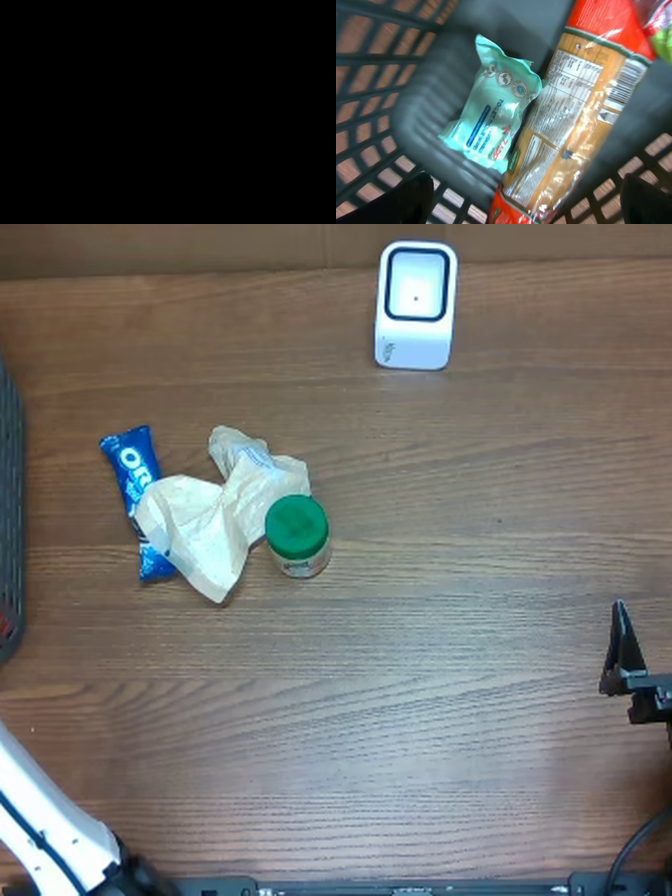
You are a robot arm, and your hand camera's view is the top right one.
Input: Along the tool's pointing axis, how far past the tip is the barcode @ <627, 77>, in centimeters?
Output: ~9.8 centimeters.
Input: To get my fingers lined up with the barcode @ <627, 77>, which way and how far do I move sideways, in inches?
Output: 3.5 inches to the right.
